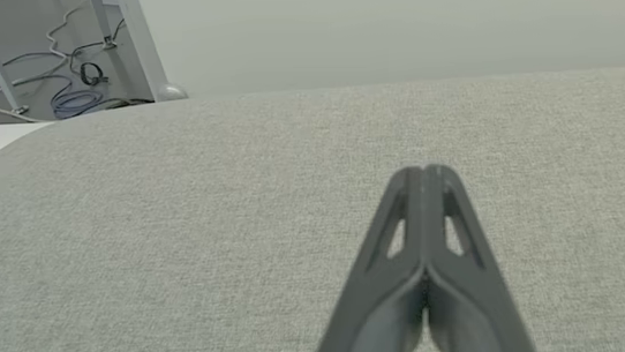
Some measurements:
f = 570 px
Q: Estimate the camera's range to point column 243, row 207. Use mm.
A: About 362mm.
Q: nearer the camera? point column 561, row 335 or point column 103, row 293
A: Looks like point column 561, row 335.
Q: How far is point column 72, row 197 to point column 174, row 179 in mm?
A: 73mm
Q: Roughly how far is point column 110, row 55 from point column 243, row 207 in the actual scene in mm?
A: approx 1531mm
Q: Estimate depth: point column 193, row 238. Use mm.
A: Estimated at 349mm.
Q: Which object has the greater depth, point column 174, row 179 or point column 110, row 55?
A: Point column 110, row 55 is the more distant one.
